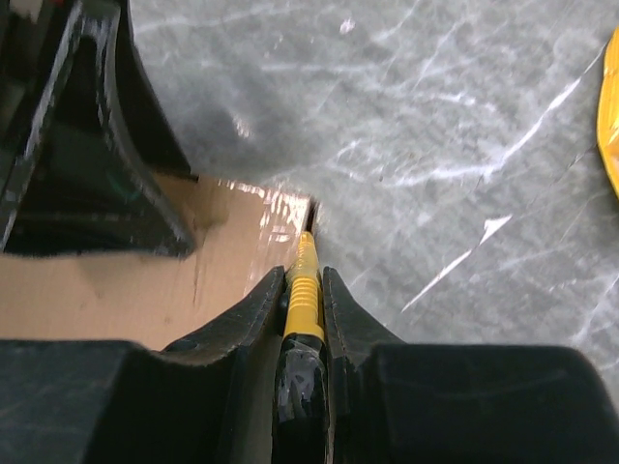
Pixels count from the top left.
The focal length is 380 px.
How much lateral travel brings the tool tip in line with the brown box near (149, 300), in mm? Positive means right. -82
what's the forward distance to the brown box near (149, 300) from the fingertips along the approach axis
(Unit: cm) 1.6
